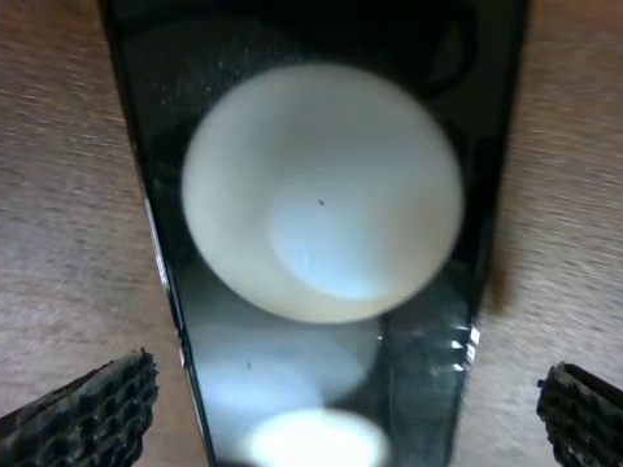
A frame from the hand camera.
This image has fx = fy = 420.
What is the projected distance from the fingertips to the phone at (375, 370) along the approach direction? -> The phone at (375, 370) is 10 millimeters ahead.
